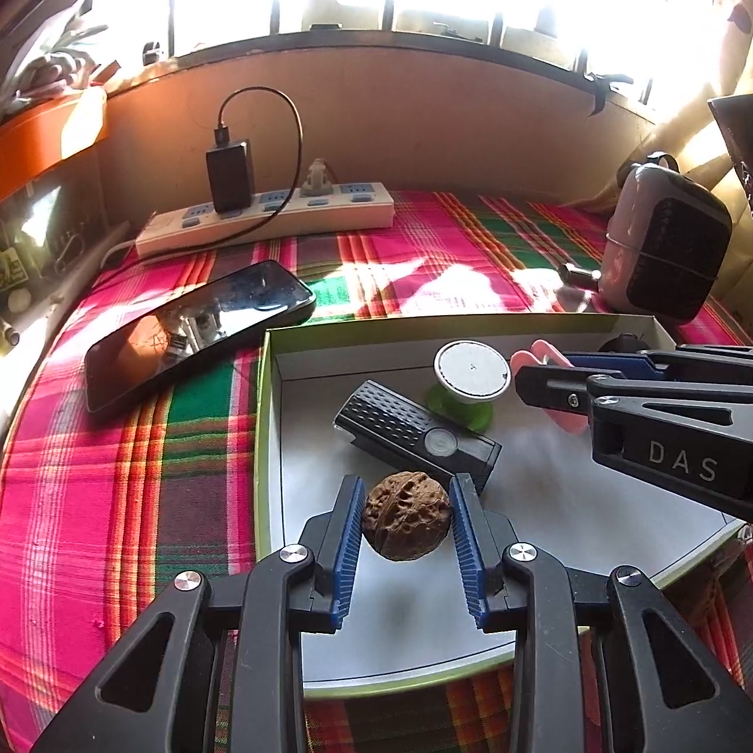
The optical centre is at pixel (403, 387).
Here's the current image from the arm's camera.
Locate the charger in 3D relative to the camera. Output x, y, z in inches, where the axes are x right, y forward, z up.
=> [-4.8, 10.7, 6.1]
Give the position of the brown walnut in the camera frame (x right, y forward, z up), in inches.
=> [0.0, 4.0, -1.4]
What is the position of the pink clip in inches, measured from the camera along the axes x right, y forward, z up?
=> [2.7, 6.3, 0.8]
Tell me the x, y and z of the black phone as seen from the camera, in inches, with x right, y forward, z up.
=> [-4.9, 7.3, 1.5]
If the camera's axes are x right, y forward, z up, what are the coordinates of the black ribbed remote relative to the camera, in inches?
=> [0.1, 5.5, -0.5]
